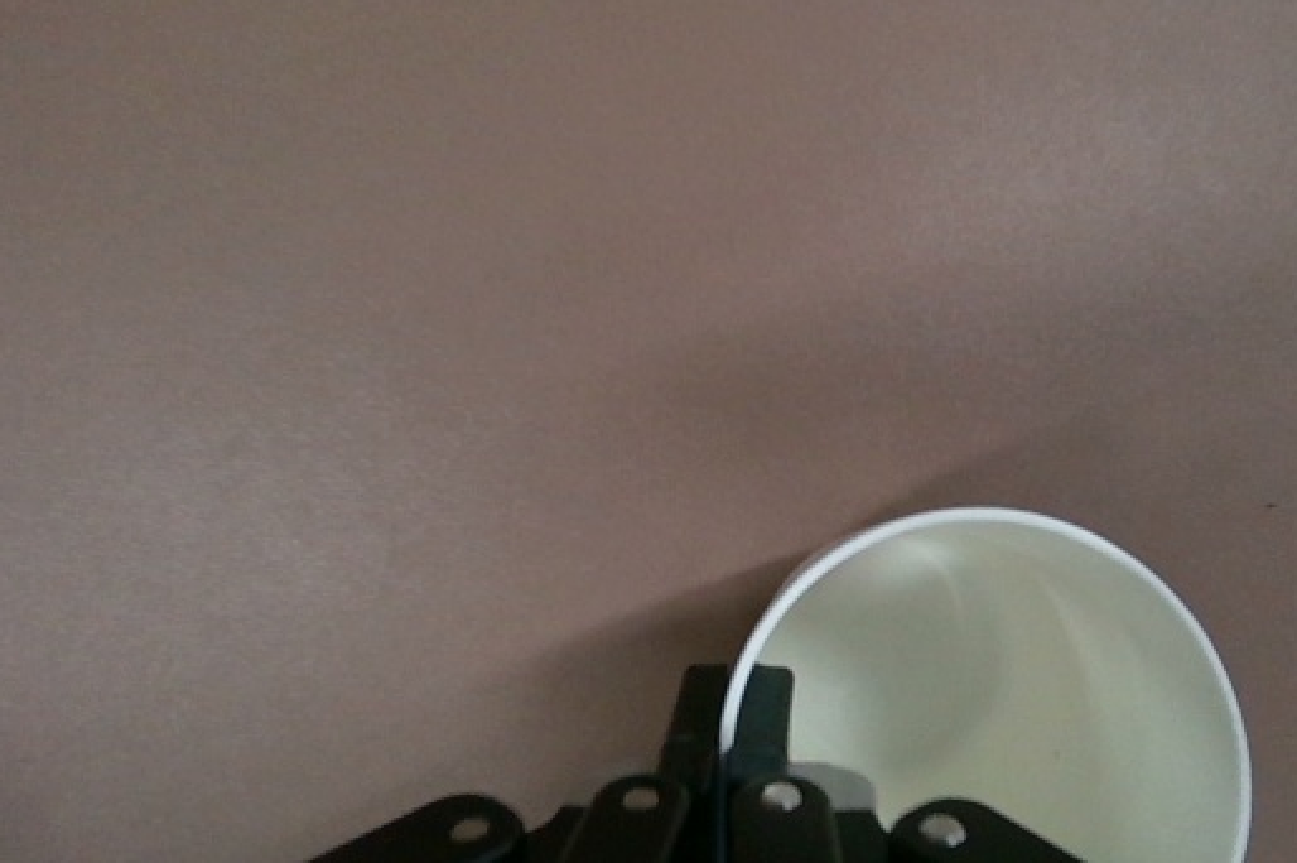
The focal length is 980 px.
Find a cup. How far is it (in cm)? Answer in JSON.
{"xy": [992, 657], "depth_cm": 20.8}
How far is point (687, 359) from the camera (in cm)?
22.5
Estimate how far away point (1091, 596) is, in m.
0.172
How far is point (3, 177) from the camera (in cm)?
20.5
